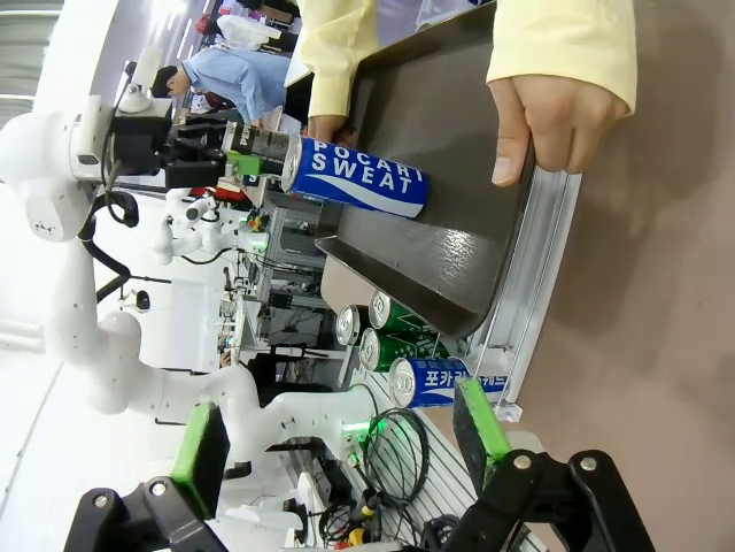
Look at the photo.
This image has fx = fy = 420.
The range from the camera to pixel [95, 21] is 114 inches.
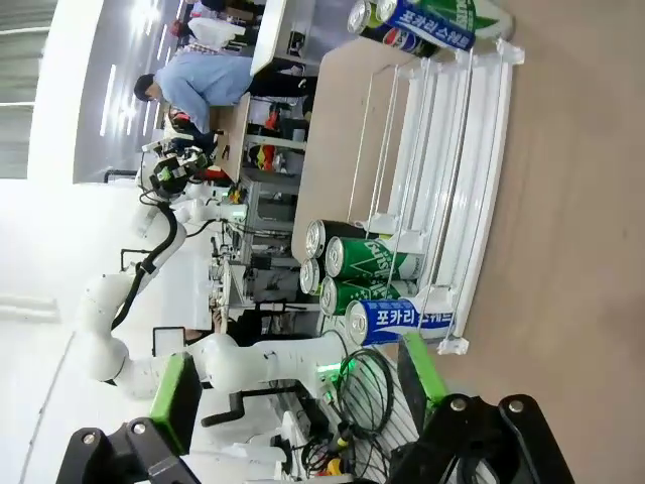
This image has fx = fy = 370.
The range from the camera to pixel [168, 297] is 131 inches.
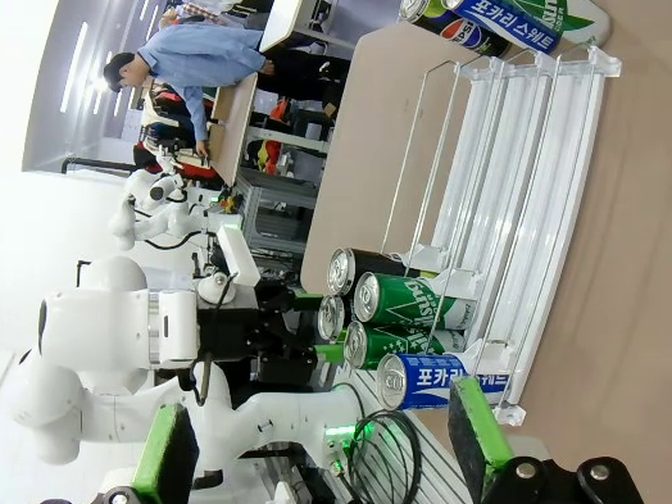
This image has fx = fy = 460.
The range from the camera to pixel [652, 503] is 11 inches.
